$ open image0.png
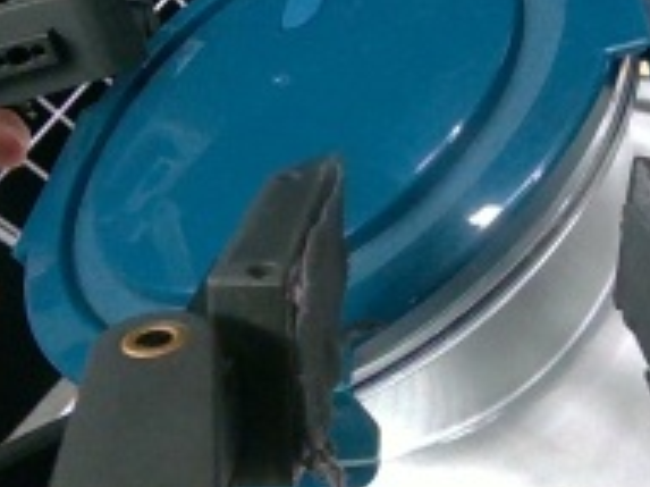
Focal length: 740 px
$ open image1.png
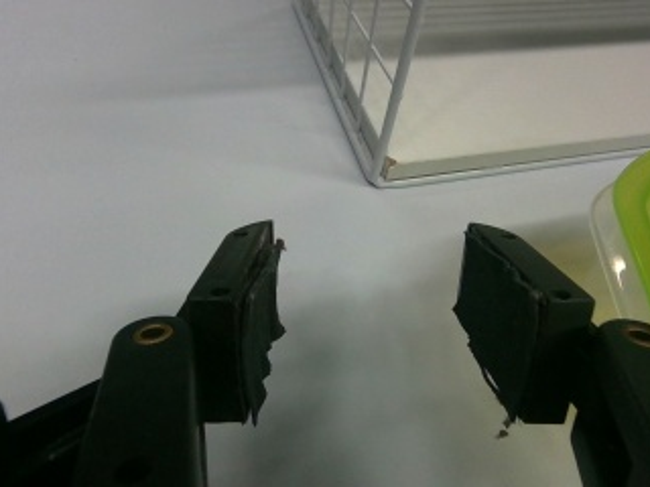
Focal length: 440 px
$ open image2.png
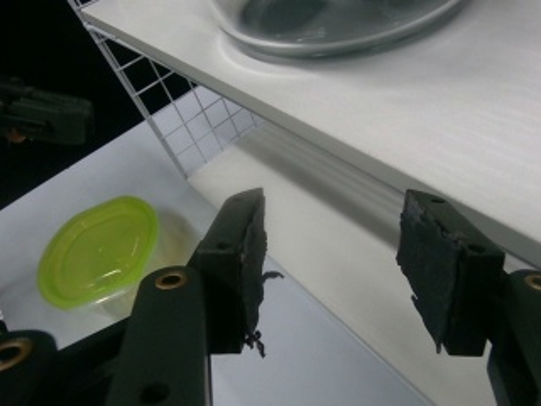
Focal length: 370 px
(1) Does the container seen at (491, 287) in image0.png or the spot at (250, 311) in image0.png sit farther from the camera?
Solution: container seen at (491, 287) in image0.png
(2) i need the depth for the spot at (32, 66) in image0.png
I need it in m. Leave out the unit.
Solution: 0.193
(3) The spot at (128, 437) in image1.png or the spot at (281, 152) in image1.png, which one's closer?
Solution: spot at (128, 437) in image1.png
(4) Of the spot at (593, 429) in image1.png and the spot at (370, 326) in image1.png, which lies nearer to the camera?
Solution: spot at (593, 429) in image1.png
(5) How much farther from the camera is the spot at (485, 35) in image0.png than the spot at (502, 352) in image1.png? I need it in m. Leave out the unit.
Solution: 0.053
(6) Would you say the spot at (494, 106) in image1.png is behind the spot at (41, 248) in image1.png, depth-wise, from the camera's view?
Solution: yep
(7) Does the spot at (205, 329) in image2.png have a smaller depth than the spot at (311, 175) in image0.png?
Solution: yep
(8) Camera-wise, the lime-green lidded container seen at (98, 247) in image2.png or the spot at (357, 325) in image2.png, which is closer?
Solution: spot at (357, 325) in image2.png
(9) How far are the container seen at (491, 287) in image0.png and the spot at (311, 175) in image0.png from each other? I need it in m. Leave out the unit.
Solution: 0.041
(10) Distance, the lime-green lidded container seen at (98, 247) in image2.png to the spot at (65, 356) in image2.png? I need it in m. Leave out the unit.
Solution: 0.274
